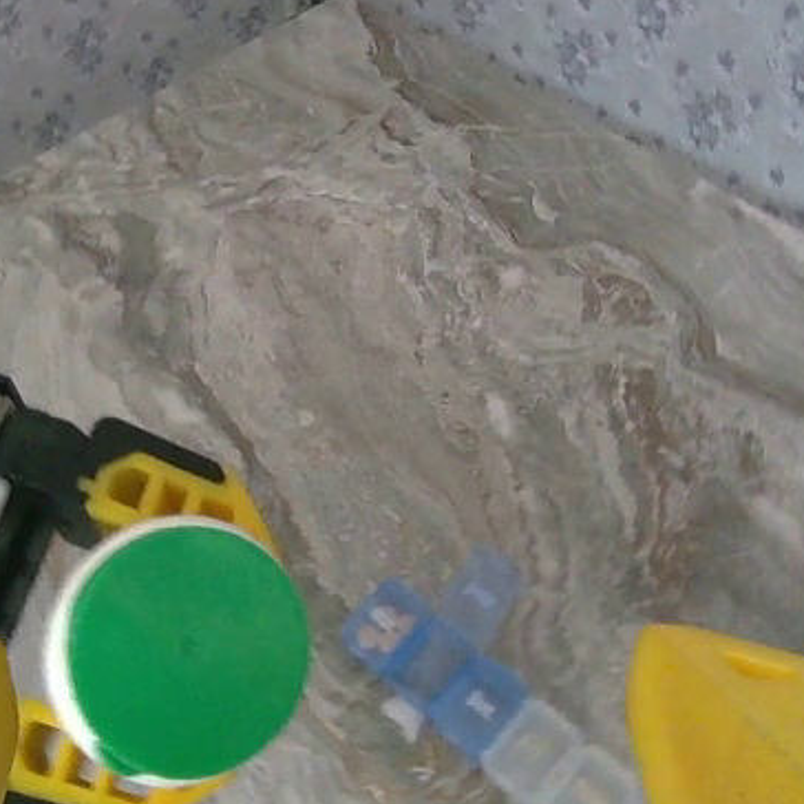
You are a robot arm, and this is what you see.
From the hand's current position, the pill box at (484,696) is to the right.
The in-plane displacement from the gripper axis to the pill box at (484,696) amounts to 79mm to the right and 236mm down.
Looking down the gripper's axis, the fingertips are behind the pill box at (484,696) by 214mm.
